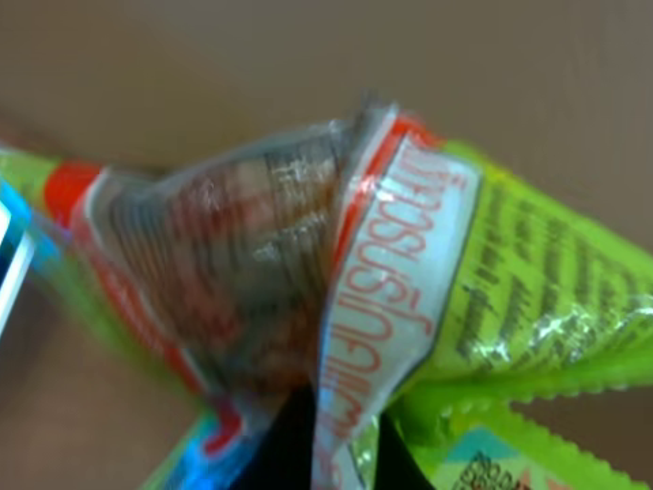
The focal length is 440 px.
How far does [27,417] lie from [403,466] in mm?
263

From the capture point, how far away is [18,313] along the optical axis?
254 millimetres

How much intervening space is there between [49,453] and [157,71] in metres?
0.223

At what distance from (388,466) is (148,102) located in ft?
0.853

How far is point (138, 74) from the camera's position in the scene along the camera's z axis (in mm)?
248

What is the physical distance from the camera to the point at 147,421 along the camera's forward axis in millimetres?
296

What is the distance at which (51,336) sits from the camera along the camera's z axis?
26.4 cm

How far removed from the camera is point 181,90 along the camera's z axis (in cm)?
25.6

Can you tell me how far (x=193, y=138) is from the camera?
0.932 feet

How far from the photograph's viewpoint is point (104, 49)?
9.37 inches

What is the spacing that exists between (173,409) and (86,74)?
0.733 ft

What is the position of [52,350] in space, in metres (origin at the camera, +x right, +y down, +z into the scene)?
(-0.163, 0.063, 0.263)

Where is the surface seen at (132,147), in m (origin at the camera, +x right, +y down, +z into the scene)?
(-0.129, -0.065, 0.296)

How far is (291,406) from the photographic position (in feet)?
0.262

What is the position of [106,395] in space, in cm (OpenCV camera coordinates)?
(-13.9, 9.5, 28.0)

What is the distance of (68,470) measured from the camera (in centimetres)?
25.3
